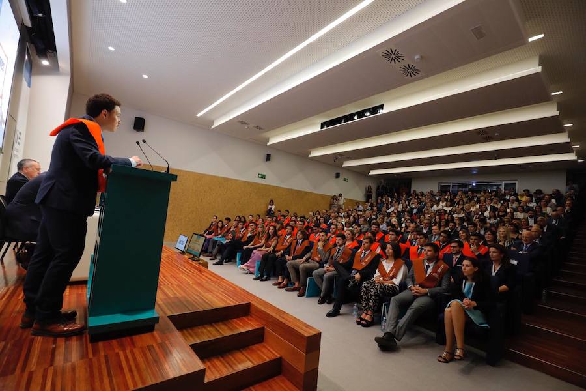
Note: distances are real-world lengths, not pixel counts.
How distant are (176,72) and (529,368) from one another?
5.80 metres

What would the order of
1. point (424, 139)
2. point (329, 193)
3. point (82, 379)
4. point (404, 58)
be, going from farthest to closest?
point (329, 193) → point (424, 139) → point (404, 58) → point (82, 379)

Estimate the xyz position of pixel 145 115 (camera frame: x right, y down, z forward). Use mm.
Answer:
(-3711, -2023, 6754)

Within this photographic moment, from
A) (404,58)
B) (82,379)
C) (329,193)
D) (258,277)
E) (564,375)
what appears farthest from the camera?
(329,193)

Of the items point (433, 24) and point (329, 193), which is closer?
point (433, 24)

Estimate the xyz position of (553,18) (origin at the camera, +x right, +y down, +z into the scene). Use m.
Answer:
(2.87, -1.95, 2.96)

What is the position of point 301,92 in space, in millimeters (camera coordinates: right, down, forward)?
(141, -1792, 4660)

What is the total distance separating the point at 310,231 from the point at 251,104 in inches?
117

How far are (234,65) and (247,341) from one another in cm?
395

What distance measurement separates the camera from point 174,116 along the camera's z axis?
6.94 metres

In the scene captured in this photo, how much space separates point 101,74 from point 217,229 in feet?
13.3

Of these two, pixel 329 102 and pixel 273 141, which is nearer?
pixel 329 102

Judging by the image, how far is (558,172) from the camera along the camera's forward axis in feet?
27.6

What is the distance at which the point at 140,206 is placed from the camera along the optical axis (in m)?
1.33

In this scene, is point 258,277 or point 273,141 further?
point 273,141

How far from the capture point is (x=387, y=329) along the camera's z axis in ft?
8.00

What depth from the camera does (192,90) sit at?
17.3 feet

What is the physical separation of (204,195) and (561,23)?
746 cm

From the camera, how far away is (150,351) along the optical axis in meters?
1.22

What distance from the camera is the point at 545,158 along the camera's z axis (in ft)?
24.2

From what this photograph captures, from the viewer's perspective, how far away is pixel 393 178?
12648 mm

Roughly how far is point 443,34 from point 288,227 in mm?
3705

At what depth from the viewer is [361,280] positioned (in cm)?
324
